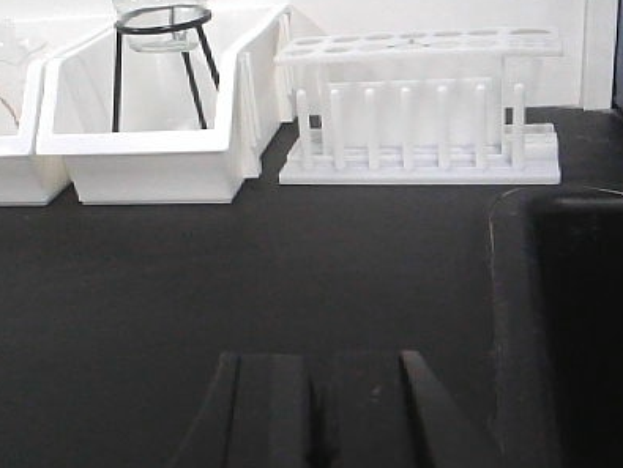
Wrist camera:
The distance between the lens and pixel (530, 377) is 0.405 m.
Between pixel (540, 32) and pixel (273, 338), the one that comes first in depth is pixel (273, 338).
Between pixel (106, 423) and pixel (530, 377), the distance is 0.215 m.
